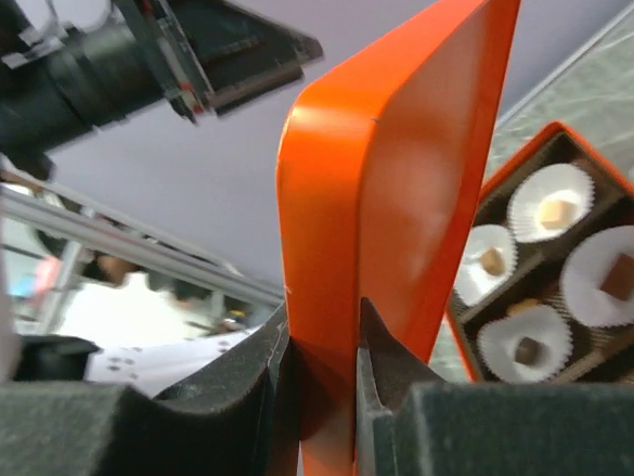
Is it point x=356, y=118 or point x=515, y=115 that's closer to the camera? point x=356, y=118
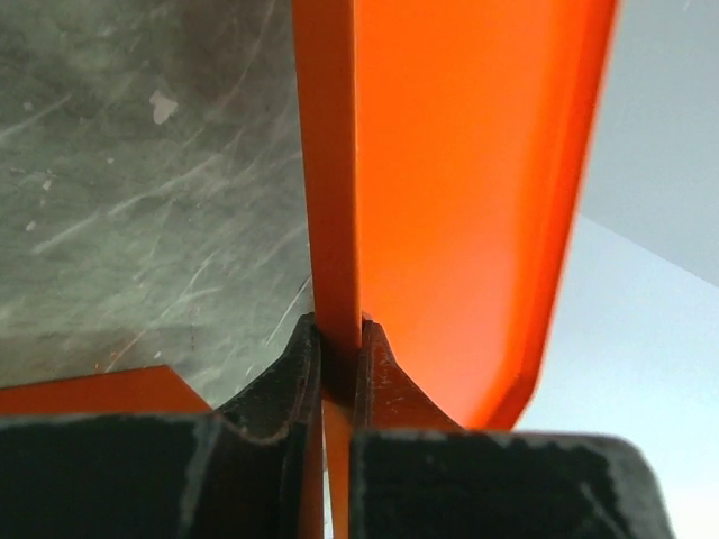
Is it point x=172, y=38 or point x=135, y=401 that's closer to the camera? point x=172, y=38
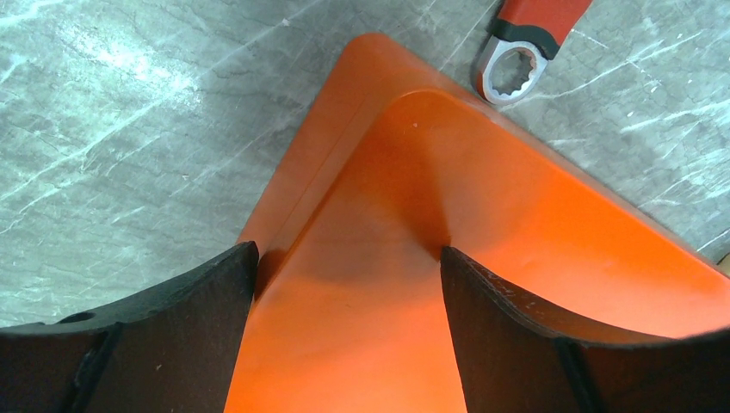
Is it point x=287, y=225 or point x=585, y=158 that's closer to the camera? point x=287, y=225
